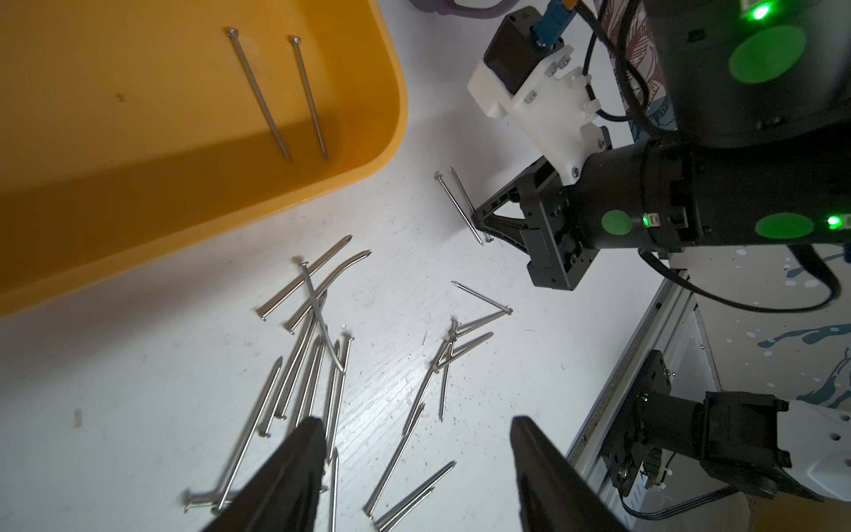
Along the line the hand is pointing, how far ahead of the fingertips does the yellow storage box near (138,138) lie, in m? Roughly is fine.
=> 0.10
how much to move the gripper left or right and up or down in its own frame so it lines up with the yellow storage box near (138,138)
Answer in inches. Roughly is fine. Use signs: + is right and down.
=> [-6, -3]
